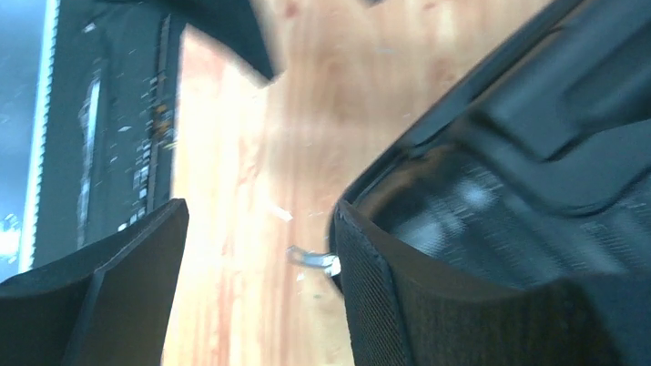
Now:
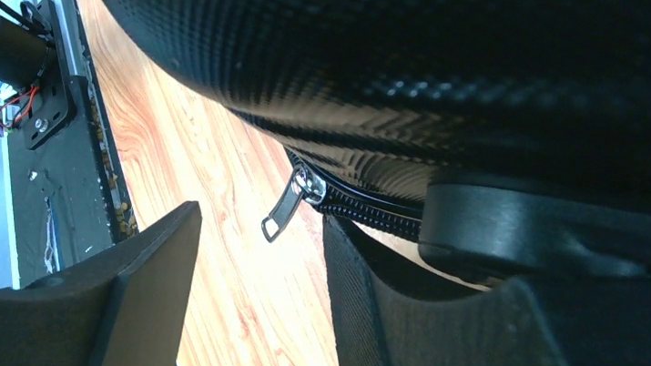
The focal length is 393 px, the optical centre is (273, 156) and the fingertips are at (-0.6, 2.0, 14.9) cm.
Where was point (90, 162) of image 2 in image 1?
[149, 58]
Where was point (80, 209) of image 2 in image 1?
[126, 92]
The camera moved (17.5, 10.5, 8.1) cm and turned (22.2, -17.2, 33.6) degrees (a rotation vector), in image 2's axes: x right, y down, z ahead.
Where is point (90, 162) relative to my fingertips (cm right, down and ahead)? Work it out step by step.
In image 1: (149, 58)
Lens distortion: small
Corrected for the turn = (149, 58) rotated by (-22.2, 17.2, -33.6) degrees = (277, 254)
Shift in x = 277 − 90 = 187 px
Pixels from centre = 277 − 273 = 4 px
Depth = (focal length × move right − pixels from centre × move ahead) / shift = (393 × 17.5 − 4 × 8.1) / 187 = (6877.5 − 32.4) / 187 = 6845.1 / 187 = 36.6 cm
Right of the camera = (x − centre x) × depth / focal length = (90 − 273) × 36.6 / 393 = -17.0 cm
Down from the camera = (y − centre y) × depth / focal length = (162 − 156) × 36.6 / 393 = 0.6 cm
Offset = (right, down, depth) − fingertips = (-17.0, 0.6, 36.6) − (-0.6, 2.0, 14.9) = (-16.4, -1.4, 21.7) cm
If I closed now, would that point be between the fingertips? no
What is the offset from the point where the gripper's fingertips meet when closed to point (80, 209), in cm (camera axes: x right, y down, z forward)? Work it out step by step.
In image 1: (126, 92)
Lens distortion: small
Corrected for the turn = (126, 92) rotated by (-22.2, 17.2, -33.6) degrees = (275, 296)
Shift in x = 275 − 80 = 195 px
Pixels from centre = 275 − 273 = 2 px
Depth = (focal length × move right − pixels from centre × move ahead) / shift = (393 × 17.5 − 2 × 8.1) / 195 = (6877.5 − 16.2) / 195 = 6861.3 / 195 = 35.2 cm
Right of the camera = (x − centre x) × depth / focal length = (80 − 273) × 35.2 / 393 = -17.3 cm
Down from the camera = (y − centre y) × depth / focal length = (209 − 156) × 35.2 / 393 = 4.7 cm
Offset = (right, down, depth) − fingertips = (-17.3, 4.7, 35.2) − (-0.6, 2.0, 14.9) = (-16.7, 2.7, 20.3) cm
If I closed now, would that point be between the fingertips? no
